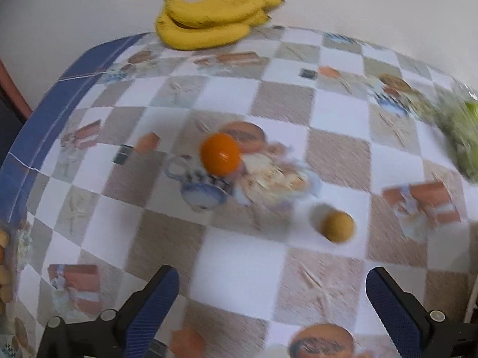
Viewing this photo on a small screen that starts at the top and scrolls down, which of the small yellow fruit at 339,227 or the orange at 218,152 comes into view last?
the small yellow fruit
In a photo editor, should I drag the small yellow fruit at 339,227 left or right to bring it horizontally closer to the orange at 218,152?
left
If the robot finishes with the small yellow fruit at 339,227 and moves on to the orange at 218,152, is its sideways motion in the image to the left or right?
left
